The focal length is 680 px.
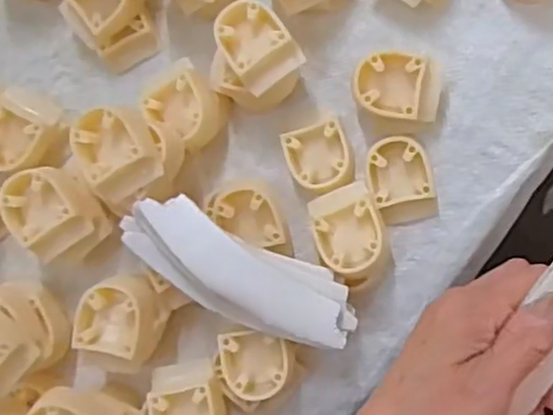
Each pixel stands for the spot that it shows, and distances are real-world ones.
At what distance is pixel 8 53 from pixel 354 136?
0.968 feet

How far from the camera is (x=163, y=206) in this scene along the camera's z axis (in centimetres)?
45.8

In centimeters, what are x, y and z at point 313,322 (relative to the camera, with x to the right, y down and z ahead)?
(2.6, 7.4, 45.2)

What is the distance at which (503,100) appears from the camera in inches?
18.60

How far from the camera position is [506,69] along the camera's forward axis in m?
0.471

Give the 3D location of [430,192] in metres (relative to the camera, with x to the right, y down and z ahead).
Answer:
(0.111, -0.012, 0.471)

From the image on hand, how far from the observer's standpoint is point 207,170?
1.751 ft

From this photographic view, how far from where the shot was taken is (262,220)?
19.13 inches

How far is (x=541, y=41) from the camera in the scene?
46.4 cm

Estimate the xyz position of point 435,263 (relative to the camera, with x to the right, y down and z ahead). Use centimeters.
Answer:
(11.7, 4.0, 48.5)

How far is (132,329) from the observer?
0.475m

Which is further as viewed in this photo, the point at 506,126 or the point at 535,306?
the point at 506,126

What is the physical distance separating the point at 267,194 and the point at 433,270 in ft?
0.434

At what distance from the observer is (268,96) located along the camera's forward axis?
50.8 cm

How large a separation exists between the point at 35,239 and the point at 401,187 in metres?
0.260

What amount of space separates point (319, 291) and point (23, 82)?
300mm

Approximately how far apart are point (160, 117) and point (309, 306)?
0.584ft

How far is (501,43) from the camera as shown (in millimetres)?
473

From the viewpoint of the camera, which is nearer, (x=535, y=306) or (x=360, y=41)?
(x=535, y=306)

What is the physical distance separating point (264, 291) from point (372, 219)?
87 millimetres
